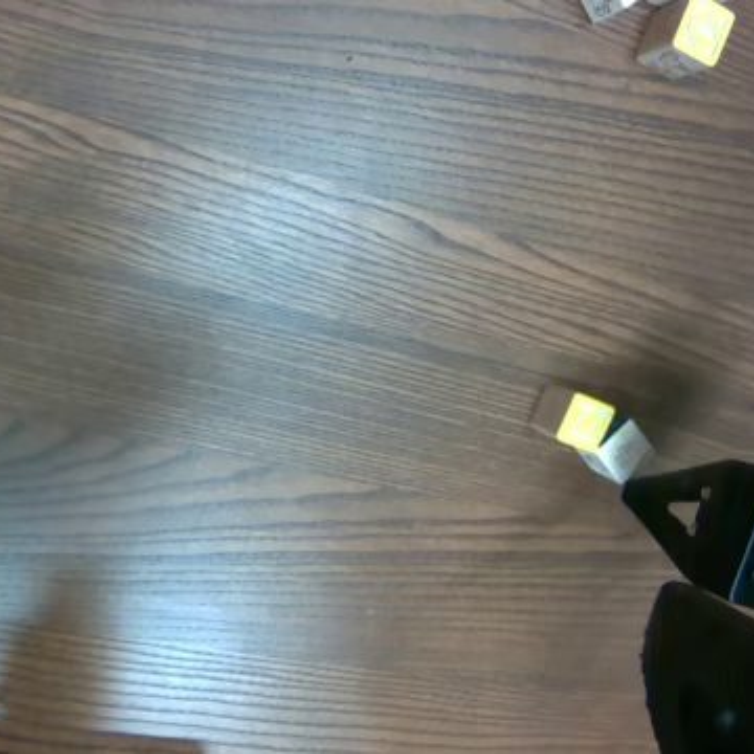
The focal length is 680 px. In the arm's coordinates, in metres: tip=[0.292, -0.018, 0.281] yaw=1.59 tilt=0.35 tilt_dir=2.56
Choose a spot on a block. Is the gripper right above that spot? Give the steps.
Block: pixel (683, 40)
Going straight down, the gripper lands at: (173, 350)
Offset right in the image ~ 0.275 m
Offset up in the image ~ 0.169 m
Image right, in the arm's axes = (cos(yaw), sin(yaw)) = (cos(1.59), sin(1.59)) = (-0.019, 1.000)
Image up, in the arm's axes = (-sin(yaw), cos(yaw)) = (-1.000, -0.019)
Move = offset right * image right + offset up * image up = 0.275 * (-0.019, 1.000) + 0.169 * (-1.000, -0.019) = (-0.174, 0.272) m
Target = tip + move = (0.292, -0.018) + (-0.174, 0.272) = (0.118, 0.254) m
Distance to move = sqrt((-0.174)**2 + 0.272**2) = 0.323 m
Lined up (within 0.02 m)? 0.323 >= 0.02, so no
